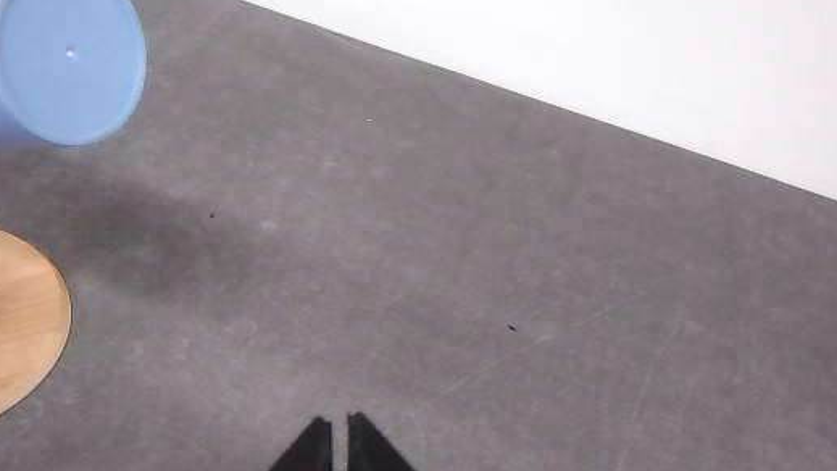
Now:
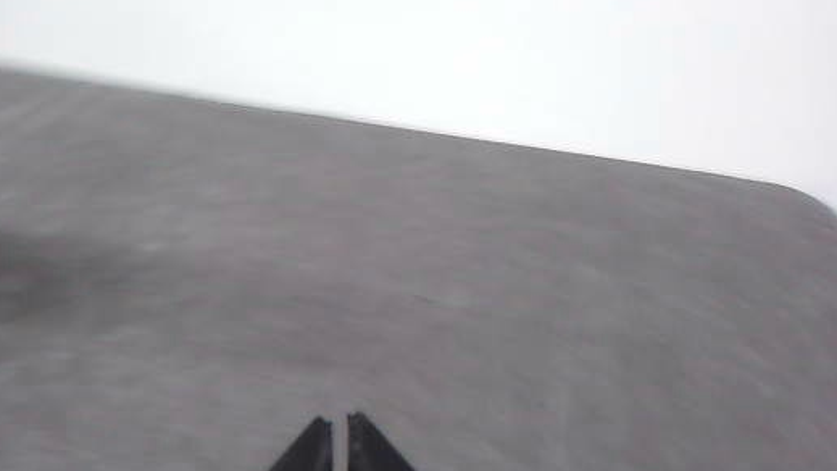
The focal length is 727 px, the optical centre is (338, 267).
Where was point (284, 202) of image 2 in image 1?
[400, 187]
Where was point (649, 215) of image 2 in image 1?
[763, 254]
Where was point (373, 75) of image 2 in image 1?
[514, 44]
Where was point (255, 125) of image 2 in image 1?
[384, 79]
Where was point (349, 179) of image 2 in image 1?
[467, 165]
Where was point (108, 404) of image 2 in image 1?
[221, 400]
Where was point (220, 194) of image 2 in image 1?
[340, 168]
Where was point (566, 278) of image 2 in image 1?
[659, 323]
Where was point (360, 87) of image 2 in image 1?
[498, 54]
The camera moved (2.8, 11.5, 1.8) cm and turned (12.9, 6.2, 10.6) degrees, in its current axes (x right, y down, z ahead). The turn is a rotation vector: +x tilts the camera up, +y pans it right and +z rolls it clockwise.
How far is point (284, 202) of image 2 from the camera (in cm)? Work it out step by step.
Same point in image 1: (400, 187)
Lens distortion: small
Without the rotation = (400, 187) rotated by (-12.9, -6.2, -10.6) degrees = (321, 348)
Parallax in y = 348 - 202 = 146 px
Pixels from centre = 348 - 267 = 81 px
Depth = (focal length · move down - pixels from centre · move ahead) / parallax = (727 · 11.5 - 81 · 1.8) / 146 = (8360.5 - 145.8) / 146 = 8214.7 / 146 = 56.3 cm
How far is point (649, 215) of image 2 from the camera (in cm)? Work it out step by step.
Same point in image 1: (763, 254)
Lens distortion: small
Without the rotation = (763, 254) rotated by (-12.9, -6.2, -10.6) degrees = (673, 347)
Parallax in y = 347 - 215 = 132 px
Pixels from centre = 347 - 267 = 80 px
Depth = (focal length · move down - pixels from centre · move ahead) / parallax = (727 · 11.5 - 80 · 1.8) / 132 = (8360.5 - 144) / 132 = 8216.5 / 132 = 62.2 cm
